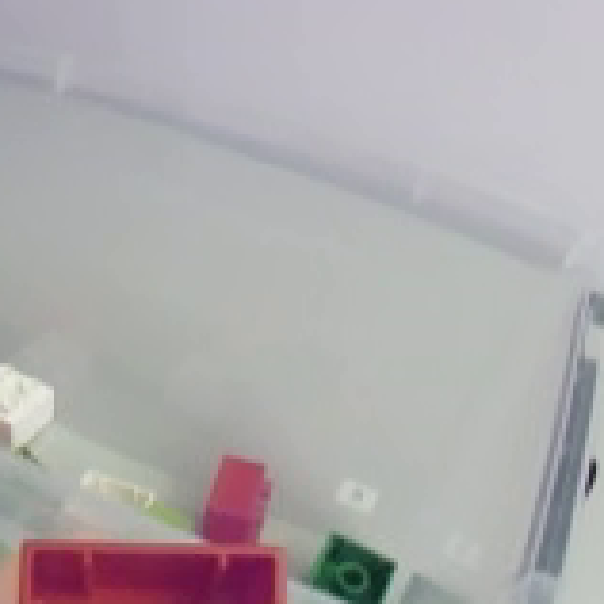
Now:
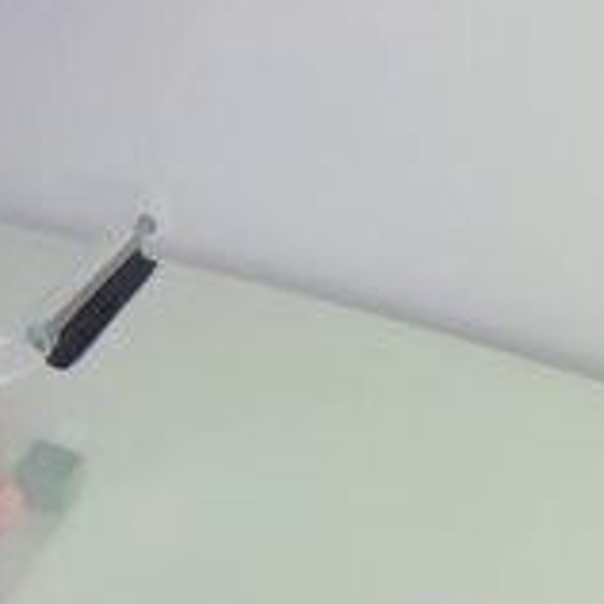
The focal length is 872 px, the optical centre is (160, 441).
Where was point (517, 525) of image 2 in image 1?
out of view
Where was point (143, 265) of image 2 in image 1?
[591, 375]
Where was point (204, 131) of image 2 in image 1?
[502, 70]
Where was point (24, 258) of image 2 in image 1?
[358, 287]
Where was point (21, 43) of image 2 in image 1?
out of view
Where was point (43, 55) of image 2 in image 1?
out of view
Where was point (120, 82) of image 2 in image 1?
out of view
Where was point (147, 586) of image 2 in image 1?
out of view
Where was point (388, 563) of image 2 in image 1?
out of view
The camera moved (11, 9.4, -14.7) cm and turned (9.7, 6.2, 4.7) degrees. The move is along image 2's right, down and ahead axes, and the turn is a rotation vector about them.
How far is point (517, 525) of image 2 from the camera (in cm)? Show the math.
Same point in image 1: out of view, so can't triangulate
Estimated depth ≈ 51.3 cm
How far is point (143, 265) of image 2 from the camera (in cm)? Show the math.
Same point in image 1: (591, 375)
Lens distortion: too large to triangulate
Estimated depth ≈ 40.4 cm
